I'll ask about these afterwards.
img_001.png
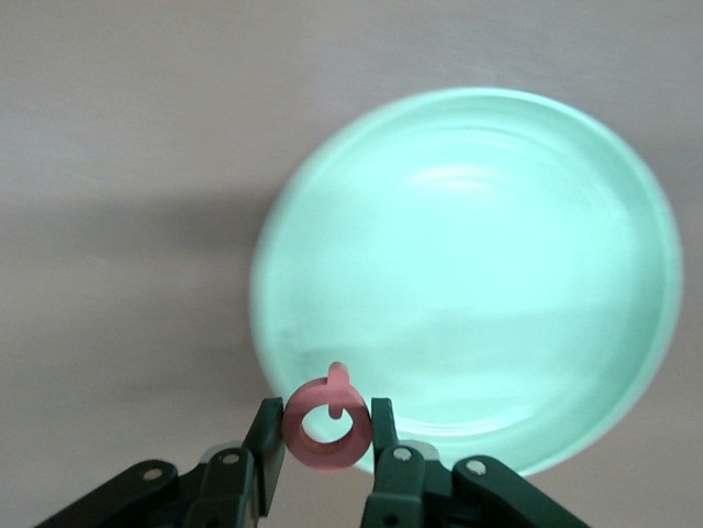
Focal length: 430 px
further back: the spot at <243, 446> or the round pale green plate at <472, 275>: The round pale green plate at <472, 275>
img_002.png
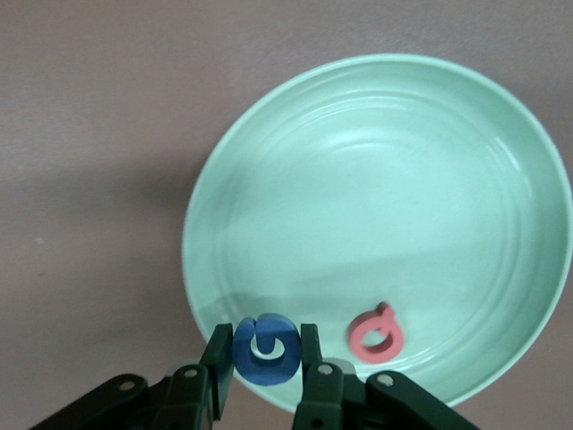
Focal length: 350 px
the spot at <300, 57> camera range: 7 inches
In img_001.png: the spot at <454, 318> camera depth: 9 inches
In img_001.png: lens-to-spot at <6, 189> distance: 8 inches
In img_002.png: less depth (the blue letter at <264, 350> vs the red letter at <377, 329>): The blue letter
